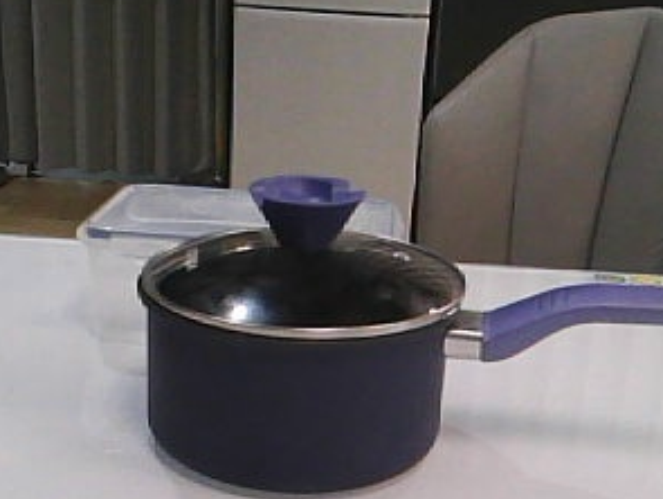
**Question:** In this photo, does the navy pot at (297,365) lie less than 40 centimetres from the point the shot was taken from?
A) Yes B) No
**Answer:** B

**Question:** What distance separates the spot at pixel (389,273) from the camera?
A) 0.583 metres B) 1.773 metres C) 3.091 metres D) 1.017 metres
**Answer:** A

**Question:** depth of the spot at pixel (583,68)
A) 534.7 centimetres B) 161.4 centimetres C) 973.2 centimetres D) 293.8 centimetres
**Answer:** B

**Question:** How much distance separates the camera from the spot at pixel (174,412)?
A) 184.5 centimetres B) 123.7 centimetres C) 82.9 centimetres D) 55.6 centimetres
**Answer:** D

